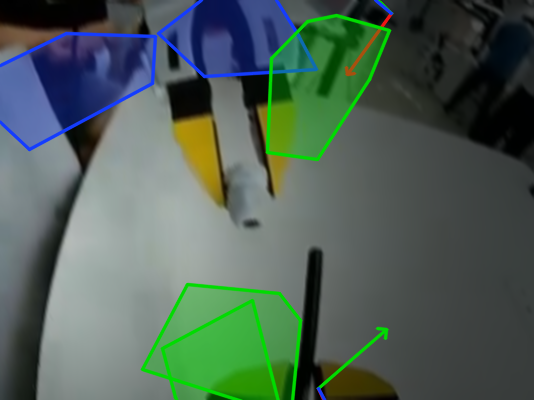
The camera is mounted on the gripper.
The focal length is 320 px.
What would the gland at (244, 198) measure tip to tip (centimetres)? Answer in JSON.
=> {"result_cm": 3.2}
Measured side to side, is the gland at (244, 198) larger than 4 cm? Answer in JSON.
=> {"result": false}
